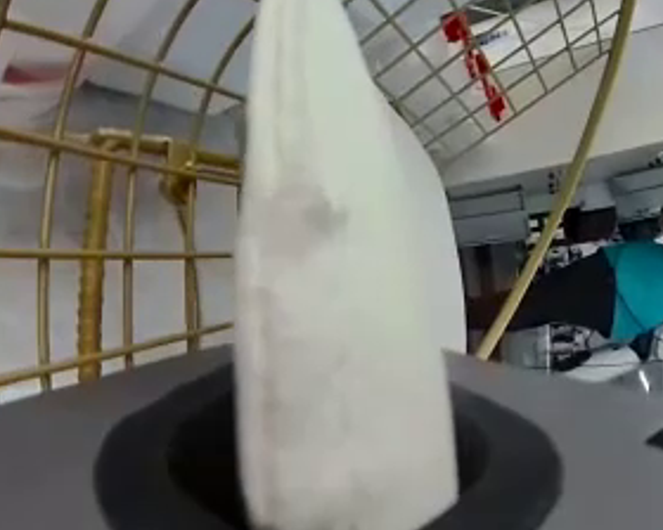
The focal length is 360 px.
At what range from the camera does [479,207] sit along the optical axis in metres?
1.78

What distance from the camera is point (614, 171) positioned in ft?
4.25

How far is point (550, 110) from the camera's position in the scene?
1.11 metres

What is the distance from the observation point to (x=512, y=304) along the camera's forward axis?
38.9 cm

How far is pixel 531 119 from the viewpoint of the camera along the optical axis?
114.9 centimetres
